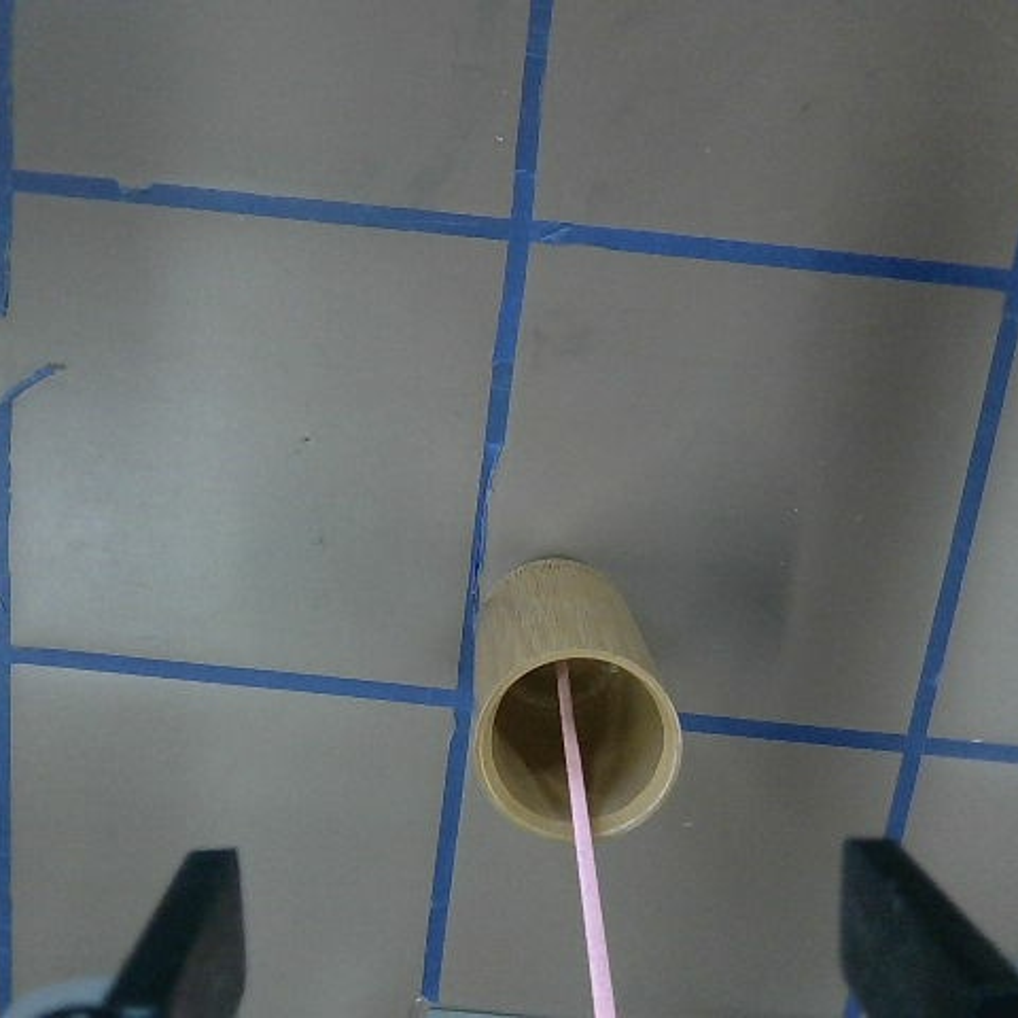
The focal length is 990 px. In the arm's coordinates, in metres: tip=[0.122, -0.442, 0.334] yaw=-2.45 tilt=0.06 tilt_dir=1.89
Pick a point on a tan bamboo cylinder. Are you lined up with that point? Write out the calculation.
Tan bamboo cylinder: pixel (554, 613)
Going straight down, the gripper lands at: (501, 514)
Gap right in the picture ≈ 0.020 m
Gap up in the picture ≈ -0.029 m
Picture right, in the arm's axes = (cos(yaw), sin(yaw)) = (cos(-2.45), sin(-2.45)) = (-0.770, -0.638)
Picture up, in the arm's axes = (-sin(yaw), cos(yaw)) = (0.638, -0.770)
Move = gap right × picture right + gap up × picture up = 0.020 × (-0.770, -0.638) + (-0.029) × (0.638, -0.770) = (-0.034, 0.010) m
Goal = tip + move = (0.122, -0.442) + (-0.034, 0.010) = (0.088, -0.432) m
Distance to move = √((-0.034)² + 0.010²) = 0.035 m
Lined up (within 0.02 m)? 0.035 ≥ 0.02, so no
